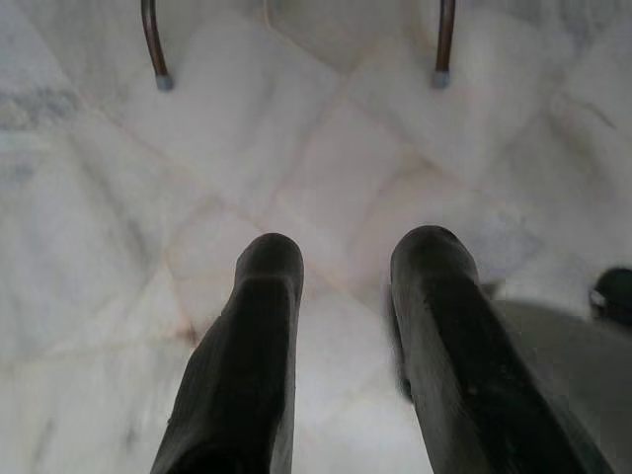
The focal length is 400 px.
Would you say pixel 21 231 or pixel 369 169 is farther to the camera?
pixel 21 231

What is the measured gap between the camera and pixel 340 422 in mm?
626

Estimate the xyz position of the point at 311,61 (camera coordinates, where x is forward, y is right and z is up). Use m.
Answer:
(0.649, -0.014, 0.276)

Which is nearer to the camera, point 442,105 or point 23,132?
point 442,105

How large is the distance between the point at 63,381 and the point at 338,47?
28.24 inches

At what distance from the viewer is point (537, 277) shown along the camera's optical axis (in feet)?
1.97

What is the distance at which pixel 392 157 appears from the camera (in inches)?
24.71

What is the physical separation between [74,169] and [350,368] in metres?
0.57

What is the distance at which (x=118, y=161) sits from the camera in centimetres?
69.0

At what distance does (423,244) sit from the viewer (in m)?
0.09

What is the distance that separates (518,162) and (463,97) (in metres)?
0.13

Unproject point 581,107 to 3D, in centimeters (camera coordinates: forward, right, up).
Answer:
(60.4, 38.3, 19.0)

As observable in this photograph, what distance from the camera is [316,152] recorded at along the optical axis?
642 millimetres

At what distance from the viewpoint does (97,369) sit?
2.259 ft

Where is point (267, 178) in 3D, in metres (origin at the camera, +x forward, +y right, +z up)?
(0.651, -0.084, 0.092)

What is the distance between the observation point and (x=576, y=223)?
598 mm

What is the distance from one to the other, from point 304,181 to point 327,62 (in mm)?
190

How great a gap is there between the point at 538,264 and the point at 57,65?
85.3 cm

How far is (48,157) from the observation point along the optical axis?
711 millimetres

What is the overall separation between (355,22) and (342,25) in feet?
0.07

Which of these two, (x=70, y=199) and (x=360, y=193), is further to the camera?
(x=70, y=199)
